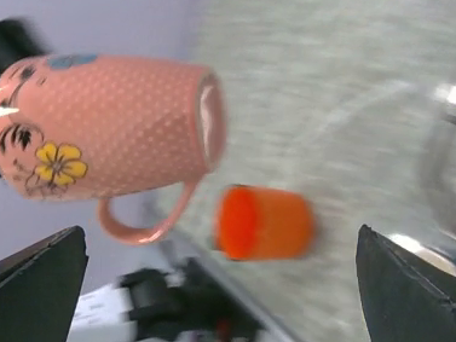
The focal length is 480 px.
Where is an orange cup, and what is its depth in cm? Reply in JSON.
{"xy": [263, 222], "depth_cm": 51.4}
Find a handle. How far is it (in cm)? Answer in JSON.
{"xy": [131, 235], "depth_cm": 28.1}
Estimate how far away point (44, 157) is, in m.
0.234
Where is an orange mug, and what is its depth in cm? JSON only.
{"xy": [85, 126], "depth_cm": 22.8}
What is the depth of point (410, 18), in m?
0.478
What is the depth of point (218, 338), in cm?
67.1
